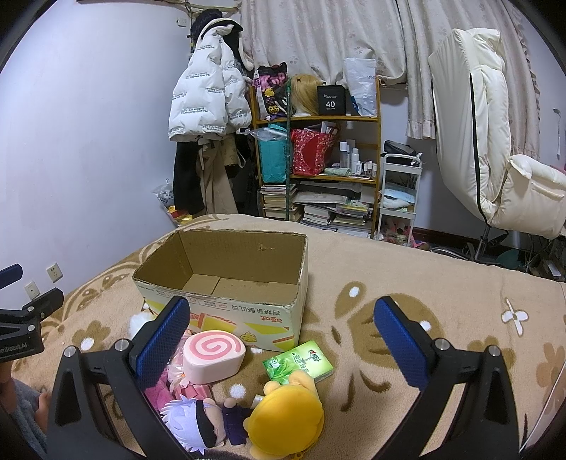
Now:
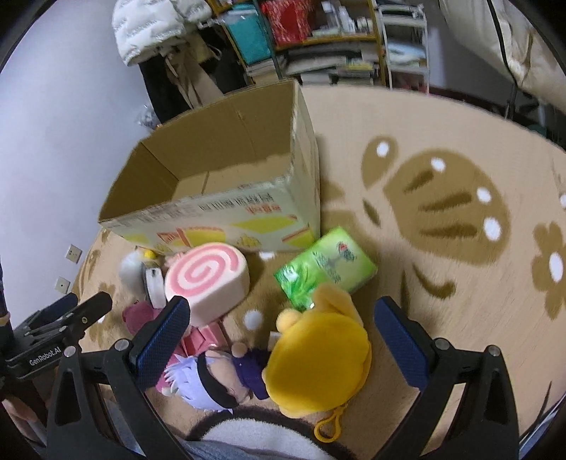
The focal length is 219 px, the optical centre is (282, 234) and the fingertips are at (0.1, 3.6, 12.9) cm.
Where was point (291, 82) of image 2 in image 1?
[302, 238]
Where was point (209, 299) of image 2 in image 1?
[214, 366]
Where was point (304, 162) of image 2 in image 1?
[300, 295]
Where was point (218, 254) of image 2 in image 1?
[227, 339]
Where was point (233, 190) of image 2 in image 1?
[259, 303]
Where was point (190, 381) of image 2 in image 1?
[186, 415]
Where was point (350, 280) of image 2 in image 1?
[315, 373]
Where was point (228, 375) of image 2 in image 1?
[217, 418]
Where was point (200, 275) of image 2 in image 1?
[213, 348]
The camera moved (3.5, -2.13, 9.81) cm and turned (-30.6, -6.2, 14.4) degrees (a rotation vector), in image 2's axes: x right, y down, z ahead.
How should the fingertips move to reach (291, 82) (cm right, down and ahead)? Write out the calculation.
Same point in image 1: (302, 238)
Lens distortion: large, but it has little effect on this depth
Without the rotation = (302, 238) rotated by (30.6, 6.2, -14.4) degrees = (315, 100)
Parallax in x = 315 − 291 = 24 px
Pixels from centre = 315 − 282 = 33 px
Depth = (focal length × move right − pixels from centre × move ahead) / parallax = (219 × 3.5 − 33 × 9.81) / 24 = (766.5 − 323.73) / 24 = 442.77 / 24 = 18.4 cm
Right of the camera ≈ 0.9 cm
Down from the camera ≈ -15.6 cm
From the fingertips = (right, down, depth) − fingertips = (0.9, -15.6, 18.4) − (0.1, 3.6, 12.9) = (0.8, -19.2, 5.5) cm
Between the fingers? no
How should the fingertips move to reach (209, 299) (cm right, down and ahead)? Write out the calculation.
Same point in image 1: (214, 366)
Lens distortion: too large to triangulate
Estimated depth ≈ 17.0 cm
Right of the camera ≈ -6.1 cm
Down from the camera ≈ 5.4 cm
From the fingertips = (right, down, depth) − fingertips = (-6.1, 5.4, 17.0) − (0.1, 3.6, 12.9) = (-6.2, 1.8, 4.1) cm
Between the fingers? no
